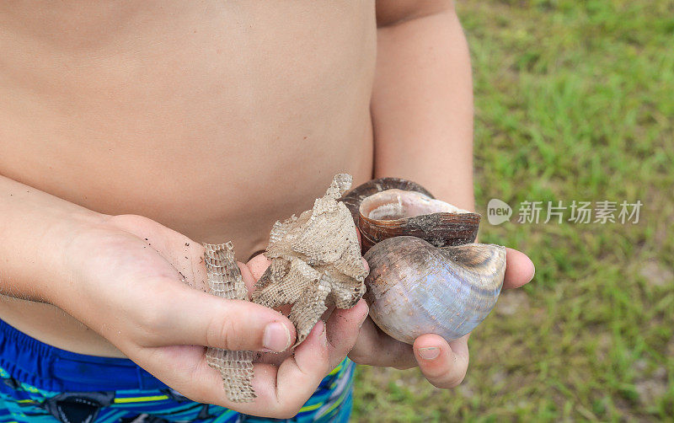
- From where this photo was taken, how far away is the seashell at (432, 286)?
1. 16.1 in
2. 8.3 in
- 1
- From where this photo was taken, how far away is the surface at (419, 142)?
1. 20.2 in
2. 5.7 in
3. 10.8 in
- 1
- From where this photo was taken, how far away is the surface at (262, 108)?
1. 25.7 in
2. 16.3 in
3. 40.6 in
- 2
- From where this photo was taken, how far away is the surface at (279, 97)?
1. 25.4 in
2. 61.1 in
3. 39.4 in
4. 16.4 in
- 4
